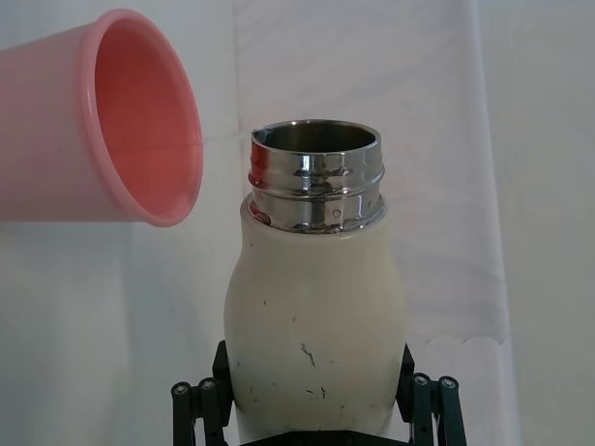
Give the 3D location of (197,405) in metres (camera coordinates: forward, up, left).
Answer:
(0.144, -0.070, 0.038)

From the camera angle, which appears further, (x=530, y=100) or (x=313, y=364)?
(x=530, y=100)

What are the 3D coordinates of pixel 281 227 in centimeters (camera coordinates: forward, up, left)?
(11.2, -0.1, 0.5)

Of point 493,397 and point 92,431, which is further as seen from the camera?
point 493,397

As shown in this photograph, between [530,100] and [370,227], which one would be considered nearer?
[370,227]

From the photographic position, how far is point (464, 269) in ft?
1.357

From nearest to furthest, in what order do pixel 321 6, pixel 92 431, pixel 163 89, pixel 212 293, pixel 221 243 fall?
1. pixel 163 89
2. pixel 92 431
3. pixel 212 293
4. pixel 221 243
5. pixel 321 6

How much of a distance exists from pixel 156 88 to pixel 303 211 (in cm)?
8.0

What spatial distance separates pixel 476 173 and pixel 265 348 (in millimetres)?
371

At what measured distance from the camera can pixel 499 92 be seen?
1.608 ft

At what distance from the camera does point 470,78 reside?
42.0 cm

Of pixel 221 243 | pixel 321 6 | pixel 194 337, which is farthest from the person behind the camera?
pixel 321 6

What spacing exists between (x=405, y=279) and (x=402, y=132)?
16.6 cm

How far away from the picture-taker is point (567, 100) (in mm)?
479

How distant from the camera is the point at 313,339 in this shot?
0.118 metres

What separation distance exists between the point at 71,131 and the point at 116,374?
0.171m

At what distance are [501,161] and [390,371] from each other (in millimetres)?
442

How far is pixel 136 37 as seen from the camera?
0.122 m

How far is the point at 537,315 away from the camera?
0.474 meters

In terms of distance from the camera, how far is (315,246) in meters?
0.109

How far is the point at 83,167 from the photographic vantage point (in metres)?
0.096

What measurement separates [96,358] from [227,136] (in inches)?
11.60

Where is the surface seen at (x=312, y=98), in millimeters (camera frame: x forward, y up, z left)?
(453, 148, -18)
